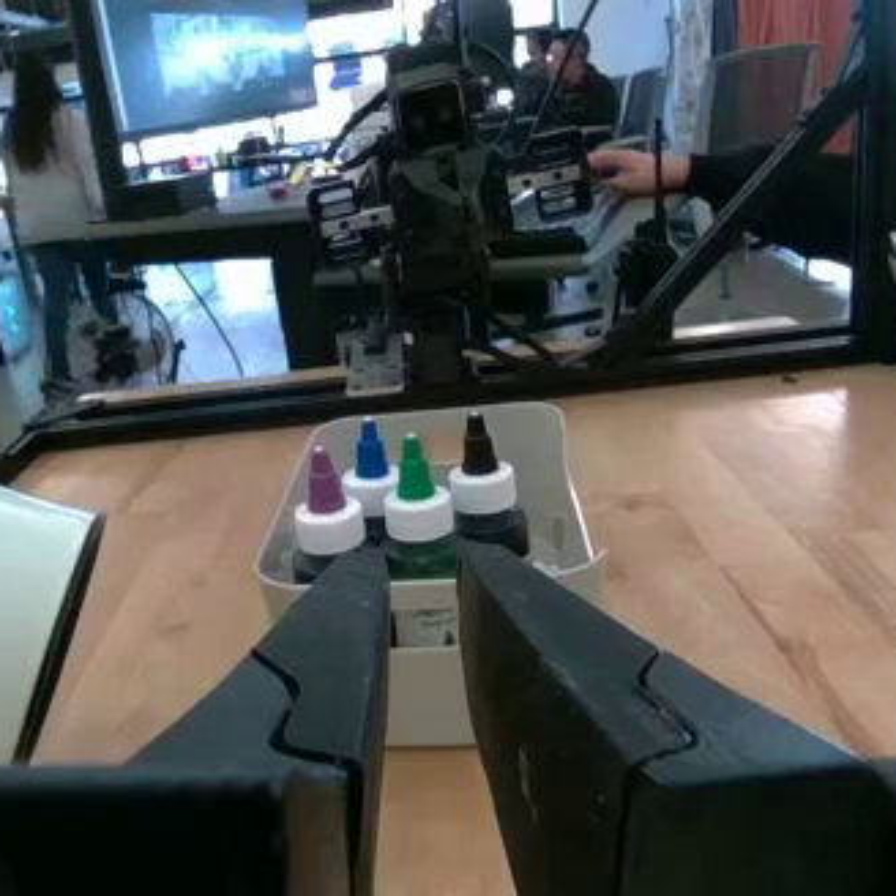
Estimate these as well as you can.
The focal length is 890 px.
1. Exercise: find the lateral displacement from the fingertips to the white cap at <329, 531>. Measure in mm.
Close to 12 mm left.
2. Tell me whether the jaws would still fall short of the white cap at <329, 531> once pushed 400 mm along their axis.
No.
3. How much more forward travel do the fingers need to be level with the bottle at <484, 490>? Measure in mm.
238 mm in the pointing direction.
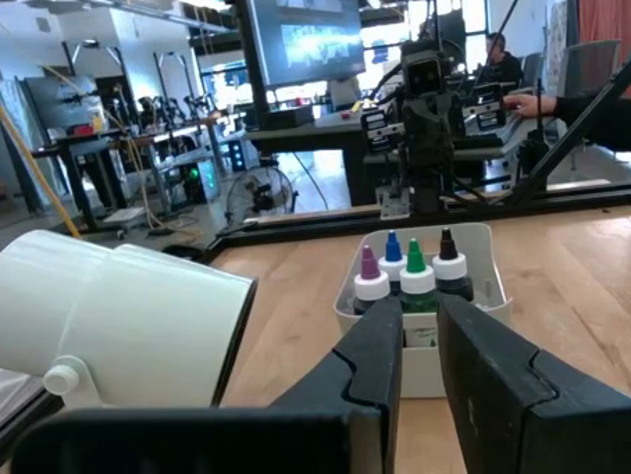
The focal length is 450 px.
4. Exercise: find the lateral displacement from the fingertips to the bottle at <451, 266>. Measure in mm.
Close to 52 mm right.
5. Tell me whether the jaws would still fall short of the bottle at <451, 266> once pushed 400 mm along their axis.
No.
